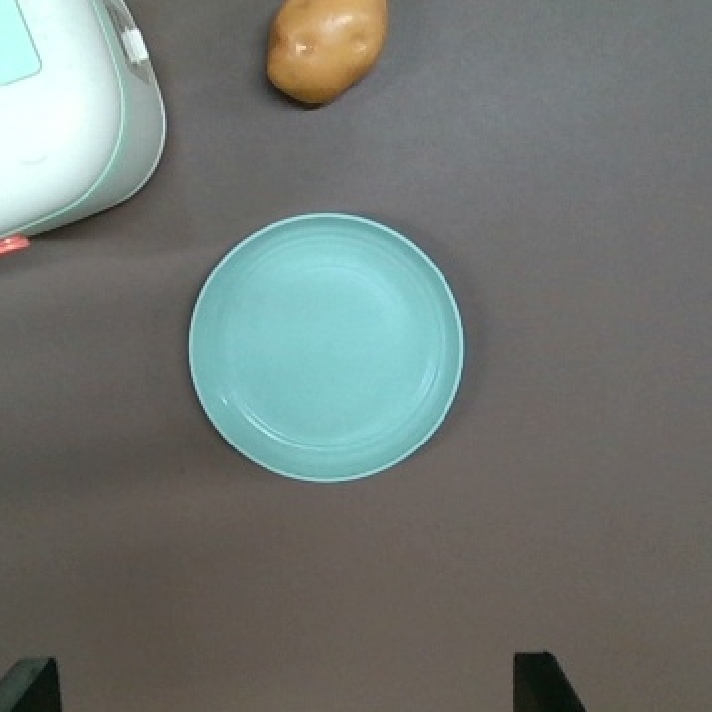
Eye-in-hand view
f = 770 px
If the brown potato and the pale green rectangular button at <2, 26> traded places in a tray, with the brown potato moving to where the pale green rectangular button at <2, 26> is, which way in the image would the brown potato move, right or left? left
Held up as a printed transparency and seen from its printed side, which side of the pale green rectangular button at <2, 26> would the brown potato be on, right or left? right
